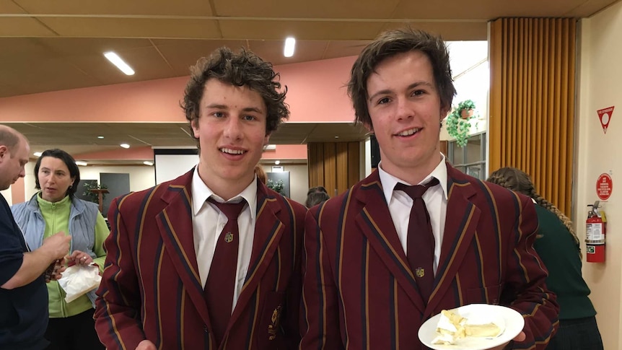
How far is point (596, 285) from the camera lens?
3.09 metres

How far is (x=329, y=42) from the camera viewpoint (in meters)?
5.84

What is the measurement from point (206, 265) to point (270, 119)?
1.96 ft

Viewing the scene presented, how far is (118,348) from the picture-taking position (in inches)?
46.2

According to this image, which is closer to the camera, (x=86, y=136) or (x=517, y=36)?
(x=517, y=36)

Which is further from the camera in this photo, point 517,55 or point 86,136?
point 86,136

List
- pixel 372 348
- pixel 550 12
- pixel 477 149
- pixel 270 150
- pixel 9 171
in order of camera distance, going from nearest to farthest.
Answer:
pixel 372 348, pixel 9 171, pixel 550 12, pixel 477 149, pixel 270 150

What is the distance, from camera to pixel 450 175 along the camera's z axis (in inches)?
49.1

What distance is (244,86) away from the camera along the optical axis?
4.38 ft

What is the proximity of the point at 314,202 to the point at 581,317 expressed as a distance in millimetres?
2780

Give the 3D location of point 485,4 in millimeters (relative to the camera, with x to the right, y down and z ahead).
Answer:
(1387, -1350, 3047)

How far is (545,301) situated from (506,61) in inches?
108

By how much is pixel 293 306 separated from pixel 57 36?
363 cm

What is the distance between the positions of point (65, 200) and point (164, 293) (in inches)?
72.0

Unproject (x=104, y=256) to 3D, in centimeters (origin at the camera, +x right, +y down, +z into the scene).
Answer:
(-144, 57, 269)

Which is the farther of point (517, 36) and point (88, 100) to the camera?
point (88, 100)

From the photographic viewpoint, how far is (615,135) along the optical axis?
9.71 ft

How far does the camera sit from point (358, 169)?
10.3 m

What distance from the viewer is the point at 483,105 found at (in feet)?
19.6

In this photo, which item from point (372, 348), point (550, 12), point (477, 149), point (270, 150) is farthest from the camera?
point (270, 150)

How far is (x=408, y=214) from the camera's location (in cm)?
122

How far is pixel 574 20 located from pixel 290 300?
136 inches

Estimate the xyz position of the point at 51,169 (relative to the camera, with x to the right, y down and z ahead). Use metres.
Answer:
(-1.71, -0.04, 2.53)
